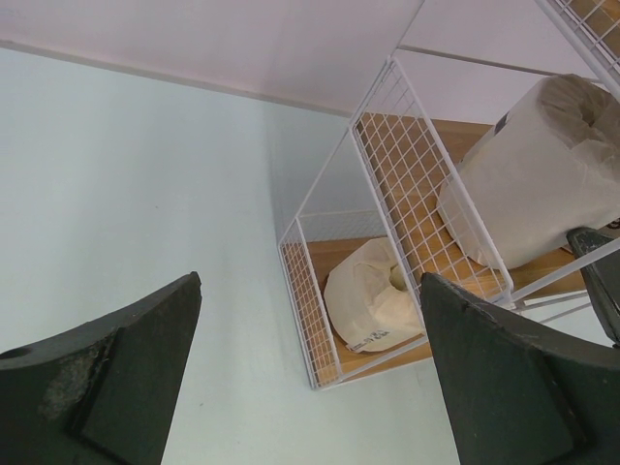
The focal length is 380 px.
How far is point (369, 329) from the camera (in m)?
0.411
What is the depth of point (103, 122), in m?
0.528
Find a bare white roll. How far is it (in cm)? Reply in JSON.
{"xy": [369, 302], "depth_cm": 38.8}
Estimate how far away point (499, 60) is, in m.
0.679
